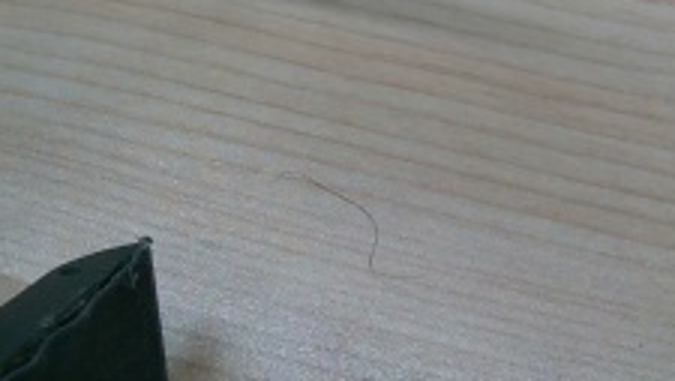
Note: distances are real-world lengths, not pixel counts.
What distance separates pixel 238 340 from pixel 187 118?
44mm

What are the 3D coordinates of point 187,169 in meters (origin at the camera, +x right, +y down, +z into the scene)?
(-0.026, -0.003, 0.118)

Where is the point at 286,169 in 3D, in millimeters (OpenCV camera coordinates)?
(-8, -3, 115)

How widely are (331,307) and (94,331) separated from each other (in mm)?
39

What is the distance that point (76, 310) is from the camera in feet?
0.233

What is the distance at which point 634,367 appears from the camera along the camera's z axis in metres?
0.091

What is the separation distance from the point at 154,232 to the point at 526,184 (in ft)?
0.206

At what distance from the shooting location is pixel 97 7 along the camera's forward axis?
13.9cm

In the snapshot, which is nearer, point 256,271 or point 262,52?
point 256,271

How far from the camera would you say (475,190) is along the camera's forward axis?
10.9 cm

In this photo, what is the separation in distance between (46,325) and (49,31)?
0.289 feet

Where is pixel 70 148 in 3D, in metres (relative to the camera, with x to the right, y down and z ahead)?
(-0.047, -0.007, 0.123)

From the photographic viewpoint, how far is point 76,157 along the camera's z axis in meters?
0.122

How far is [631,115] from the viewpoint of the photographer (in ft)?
0.370

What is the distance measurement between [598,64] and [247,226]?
0.071 metres

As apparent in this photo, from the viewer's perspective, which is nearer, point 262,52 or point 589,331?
point 589,331

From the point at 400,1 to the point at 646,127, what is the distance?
0.054m

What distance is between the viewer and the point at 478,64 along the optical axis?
0.400 ft

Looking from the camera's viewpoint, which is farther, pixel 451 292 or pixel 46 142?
pixel 46 142

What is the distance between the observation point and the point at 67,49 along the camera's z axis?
13.5 centimetres

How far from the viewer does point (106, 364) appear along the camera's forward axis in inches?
2.91
